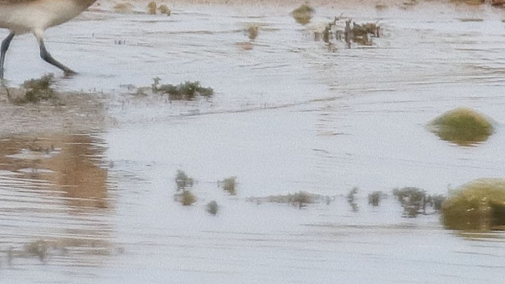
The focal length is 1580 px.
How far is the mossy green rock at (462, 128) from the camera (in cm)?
737.1
